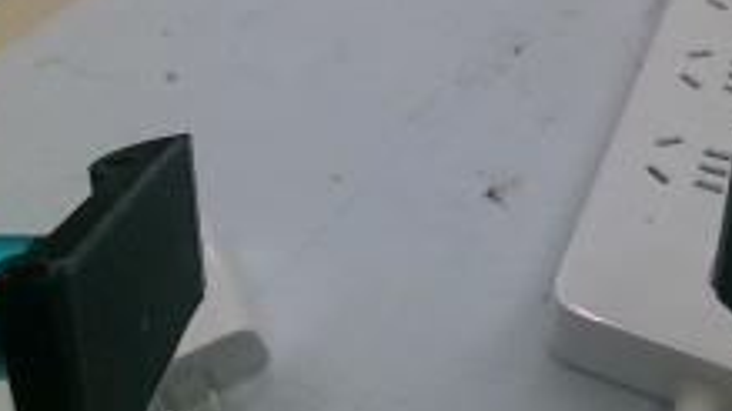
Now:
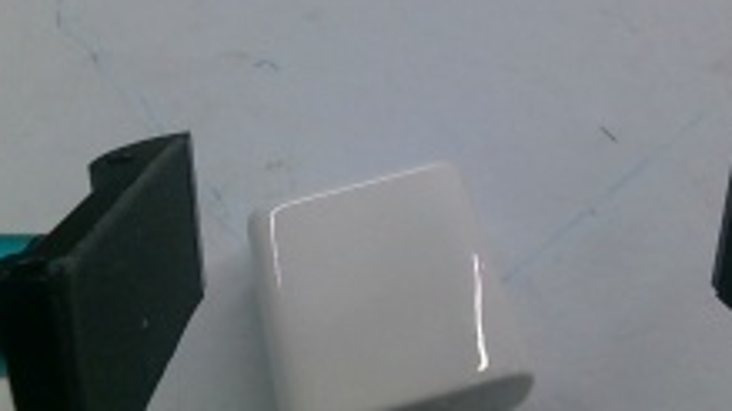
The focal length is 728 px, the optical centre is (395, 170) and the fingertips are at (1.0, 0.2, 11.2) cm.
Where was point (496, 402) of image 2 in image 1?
[241, 359]
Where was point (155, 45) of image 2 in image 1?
[16, 181]
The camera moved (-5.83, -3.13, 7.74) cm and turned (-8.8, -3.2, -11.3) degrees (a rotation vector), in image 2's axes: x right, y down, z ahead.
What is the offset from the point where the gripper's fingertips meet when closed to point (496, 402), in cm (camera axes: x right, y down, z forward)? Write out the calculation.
In image 1: (241, 359)
Lens distortion: small
Corrected for the turn = (241, 359) rotated by (8.8, 3.2, 11.3) degrees = (264, 214)
Shift in x = 264 - 496 = -232 px
Pixels from centre = 264 - 395 = -131 px
Depth = (focal length * move right - pixels from centre * move ahead) / shift = (728 * (-5.83) - (-131) * 7.74) / (-232) = (-4244.24 - (-1013.94)) / (-232) = -3230.3 / (-232) = 13.9 cm
Right of the camera = (x - centre x) * depth / focal length = (496 - 395) * 13.9 / 728 = 1.9 cm
Down from the camera = (y - centre y) * depth / focal length = (402 - 170) * 13.9 / 728 = 4.4 cm
From the fingertips = (right, down, depth) - fingertips = (1.9, 4.4, 13.9) - (1.0, 0.2, 11.2) = (0.9, 4.2, 2.7) cm
Would the fingertips close on that exact spot? no
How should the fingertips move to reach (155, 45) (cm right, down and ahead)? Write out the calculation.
In image 1: (16, 181)
Lens distortion: small
Corrected for the turn = (16, 181) rotated by (8.8, 3.2, 11.3) degrees = (76, 0)
Shift in x = 76 - 155 = -79 px
Pixels from centre = 76 - 395 = -319 px
Depth = (focal length * move right - pixels from centre * move ahead) / shift = (728 * (-5.83) - (-319) * 7.74) / (-79) = (-4244.24 - (-2469.06)) / (-79) = -1775.18 / (-79) = 22.5 cm
Right of the camera = (x - centre x) * depth / focal length = (155 - 395) * 22.5 / 728 = -7.4 cm
Down from the camera = (y - centre y) * depth / focal length = (45 - 170) * 22.5 / 728 = -3.9 cm
From the fingertips = (right, down, depth) - fingertips = (-7.4, -3.9, 22.5) - (1.0, 0.2, 11.2) = (-8.4, -4.1, 11.3) cm
Would the fingertips close on that exact spot? no
